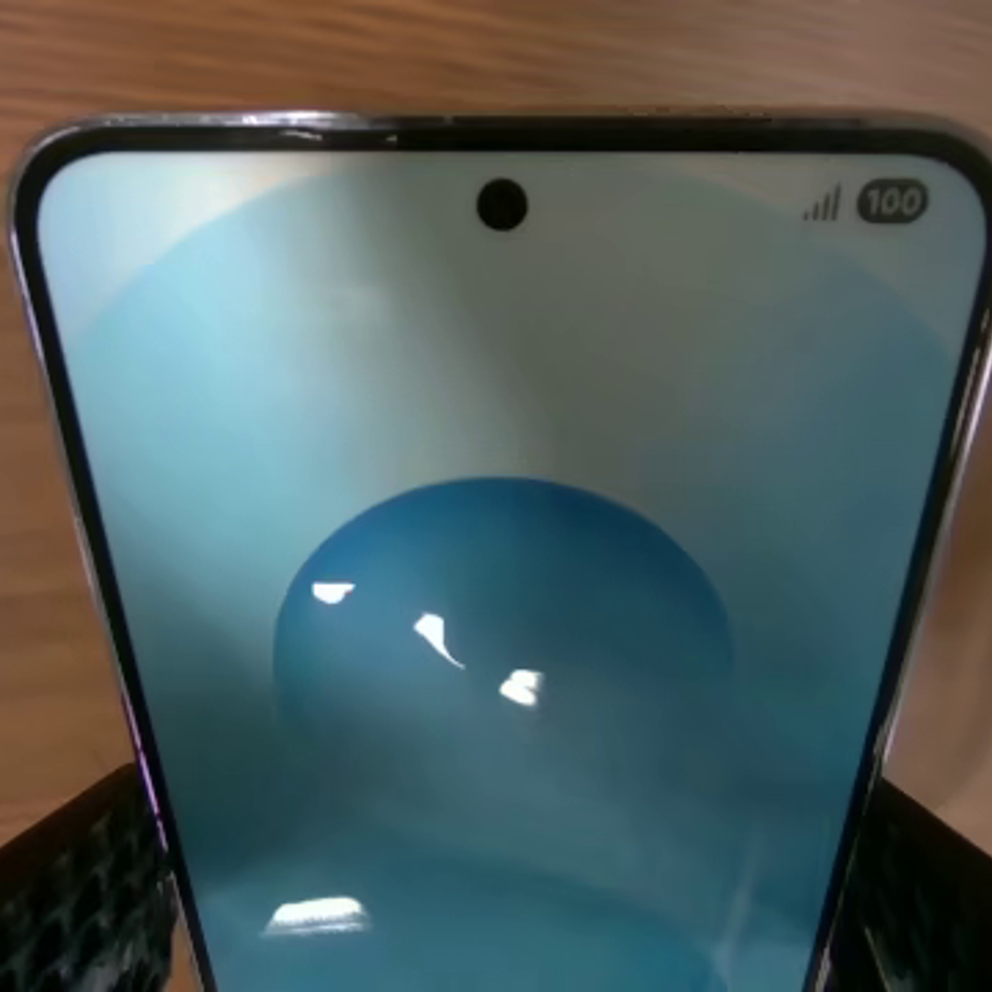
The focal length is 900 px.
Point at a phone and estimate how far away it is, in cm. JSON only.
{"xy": [516, 381], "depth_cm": 6.8}
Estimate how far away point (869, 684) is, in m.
0.079
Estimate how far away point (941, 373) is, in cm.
6.7
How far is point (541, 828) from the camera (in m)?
0.088
